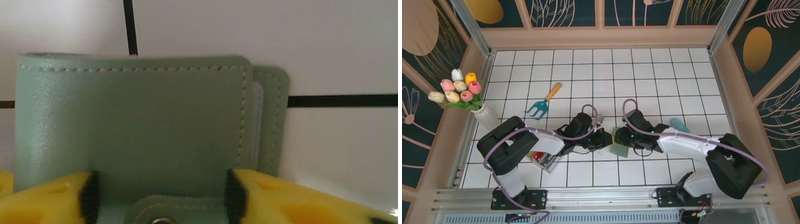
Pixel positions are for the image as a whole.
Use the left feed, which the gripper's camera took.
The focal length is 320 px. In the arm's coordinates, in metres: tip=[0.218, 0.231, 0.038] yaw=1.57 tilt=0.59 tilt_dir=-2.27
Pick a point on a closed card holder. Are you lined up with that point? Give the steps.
Closed card holder: pixel (131, 116)
Spot straight below the gripper: (162, 187)
Offset right in the image ~ -0.005 m
Offset up in the image ~ 0.023 m
Image right, in the arm's axes = (cos(yaw), sin(yaw)) = (cos(1.57), sin(1.57)) = (0.001, 1.000)
Image up, in the arm's axes = (-sin(yaw), cos(yaw)) = (-1.000, 0.001)
Move = offset right * image right + offset up * image up = -0.005 * (0.001, 1.000) + 0.023 * (-1.000, 0.001) = (-0.023, -0.005) m
New position = tip + move = (0.218, 0.231) + (-0.023, -0.005) = (0.195, 0.226) m
Distance to move = sqrt((-0.023)**2 + (-0.005)**2) = 0.024 m
Lined up (within 0.02 m)? 0.024 >= 0.02, so no
